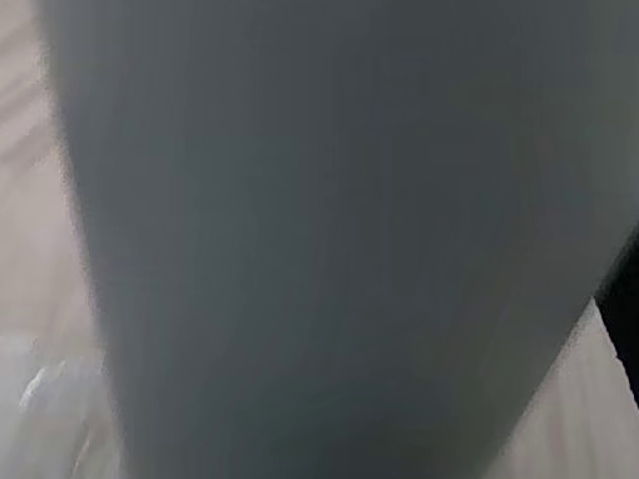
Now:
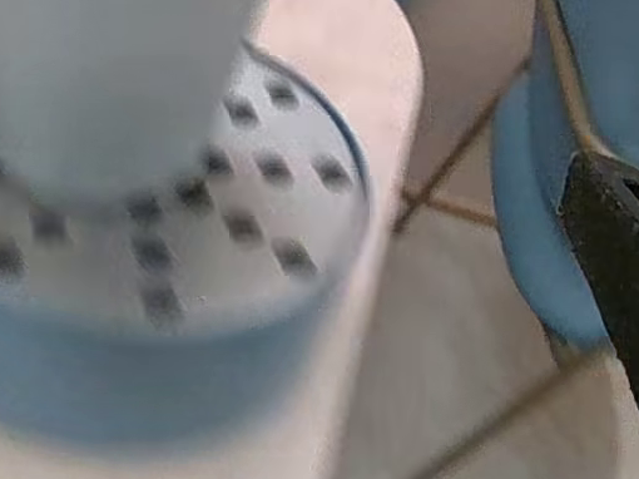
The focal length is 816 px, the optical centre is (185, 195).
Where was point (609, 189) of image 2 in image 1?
on the gripper
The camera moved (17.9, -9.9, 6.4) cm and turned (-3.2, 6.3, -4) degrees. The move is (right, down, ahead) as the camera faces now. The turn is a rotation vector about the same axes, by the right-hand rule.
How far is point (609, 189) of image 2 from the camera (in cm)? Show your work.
In image 1: it moves with the camera, so can't triangulate
Depth: about 10.9 cm
